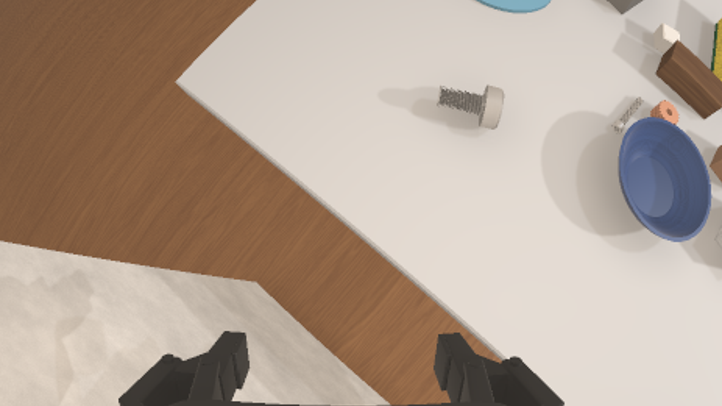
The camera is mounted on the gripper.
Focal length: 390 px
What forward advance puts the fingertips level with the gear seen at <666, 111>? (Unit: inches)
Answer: approx. 4.8 inches
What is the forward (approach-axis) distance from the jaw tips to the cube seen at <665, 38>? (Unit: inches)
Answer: approx. 5.8 inches
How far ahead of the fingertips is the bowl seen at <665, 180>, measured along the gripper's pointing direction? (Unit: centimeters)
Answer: approx. 11.0 centimeters
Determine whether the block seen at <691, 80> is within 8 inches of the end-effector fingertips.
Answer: nope
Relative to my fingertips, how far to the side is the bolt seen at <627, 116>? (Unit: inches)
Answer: 8.9 inches right
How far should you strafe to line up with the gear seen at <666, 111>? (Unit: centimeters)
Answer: 26.3 centimeters right
